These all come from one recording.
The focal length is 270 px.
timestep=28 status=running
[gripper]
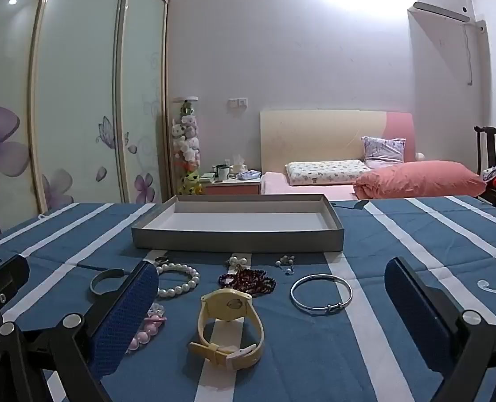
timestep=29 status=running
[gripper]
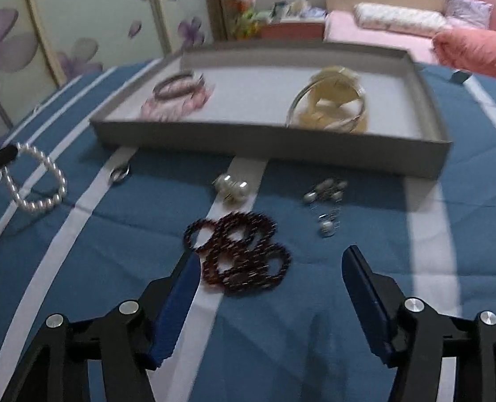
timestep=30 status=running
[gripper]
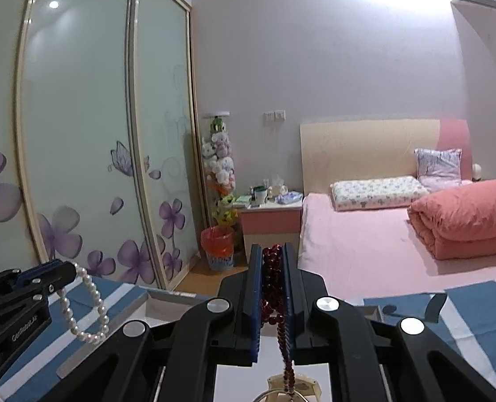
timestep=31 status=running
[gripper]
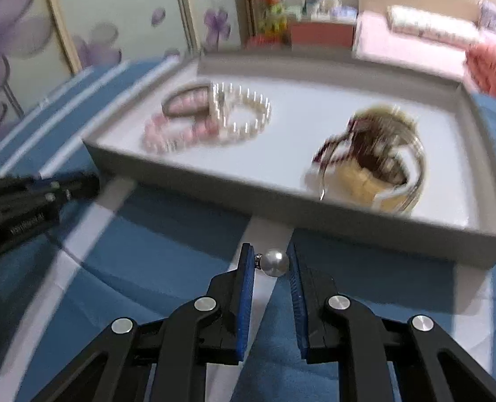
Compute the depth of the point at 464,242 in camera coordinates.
0.11 metres or so.
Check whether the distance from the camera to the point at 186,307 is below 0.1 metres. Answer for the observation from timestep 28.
No
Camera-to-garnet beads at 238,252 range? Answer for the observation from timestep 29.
Its depth is about 0.15 metres.
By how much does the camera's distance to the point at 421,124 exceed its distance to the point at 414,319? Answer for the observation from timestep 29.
0.14 metres, approximately.
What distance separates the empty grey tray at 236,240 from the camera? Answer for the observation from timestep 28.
The depth is 0.39 metres.
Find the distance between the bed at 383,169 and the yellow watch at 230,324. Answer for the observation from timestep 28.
Somewhere around 1.40 metres.
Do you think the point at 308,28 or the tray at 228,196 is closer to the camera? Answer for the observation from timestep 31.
The tray at 228,196, by the look of it.
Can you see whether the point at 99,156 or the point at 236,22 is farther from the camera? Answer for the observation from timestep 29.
The point at 236,22 is deeper.
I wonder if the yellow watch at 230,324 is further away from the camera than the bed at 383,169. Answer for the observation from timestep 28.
No
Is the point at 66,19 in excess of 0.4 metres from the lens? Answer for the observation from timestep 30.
Yes
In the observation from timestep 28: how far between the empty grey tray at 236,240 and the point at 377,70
Somewhere around 2.49 metres.
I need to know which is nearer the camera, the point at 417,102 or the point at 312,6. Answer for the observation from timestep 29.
The point at 417,102, by the look of it.
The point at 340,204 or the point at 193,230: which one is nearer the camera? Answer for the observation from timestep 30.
It's the point at 340,204.
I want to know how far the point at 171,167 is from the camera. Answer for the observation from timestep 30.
It's about 1.91 metres away.
